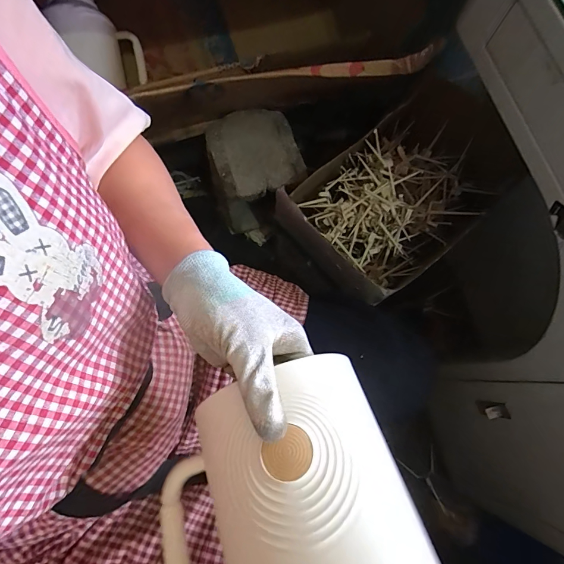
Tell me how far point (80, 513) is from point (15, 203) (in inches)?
11.94

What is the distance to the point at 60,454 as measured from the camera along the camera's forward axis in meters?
0.242

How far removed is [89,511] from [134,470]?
50mm

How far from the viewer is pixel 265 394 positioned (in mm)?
217

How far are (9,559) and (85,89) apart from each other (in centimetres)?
44.8

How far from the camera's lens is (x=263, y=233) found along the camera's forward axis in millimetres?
905

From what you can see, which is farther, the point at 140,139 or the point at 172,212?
the point at 140,139

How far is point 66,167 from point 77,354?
120 millimetres

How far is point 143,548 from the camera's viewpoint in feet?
1.129

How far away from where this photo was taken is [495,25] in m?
0.409

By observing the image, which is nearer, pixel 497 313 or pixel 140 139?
pixel 140 139

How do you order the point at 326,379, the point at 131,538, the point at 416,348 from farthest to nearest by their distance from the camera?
the point at 416,348 → the point at 131,538 → the point at 326,379

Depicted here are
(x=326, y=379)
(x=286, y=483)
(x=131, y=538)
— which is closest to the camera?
(x=286, y=483)

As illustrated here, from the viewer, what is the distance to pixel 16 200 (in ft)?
0.576

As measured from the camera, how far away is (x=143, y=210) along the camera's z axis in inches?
11.70

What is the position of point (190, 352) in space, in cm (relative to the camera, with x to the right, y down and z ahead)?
(-10.0, 7.7, 37.6)

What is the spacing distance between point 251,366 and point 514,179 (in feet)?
2.264

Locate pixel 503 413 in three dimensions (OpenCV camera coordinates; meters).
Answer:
(0.367, 0.218, 0.572)

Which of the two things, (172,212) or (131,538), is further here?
(131,538)

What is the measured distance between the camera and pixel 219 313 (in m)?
0.238

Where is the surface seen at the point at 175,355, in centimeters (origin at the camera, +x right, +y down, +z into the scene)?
(-11.1, 7.7, 36.0)

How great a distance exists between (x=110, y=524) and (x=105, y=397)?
0.669 ft

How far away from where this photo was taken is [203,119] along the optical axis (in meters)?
0.750
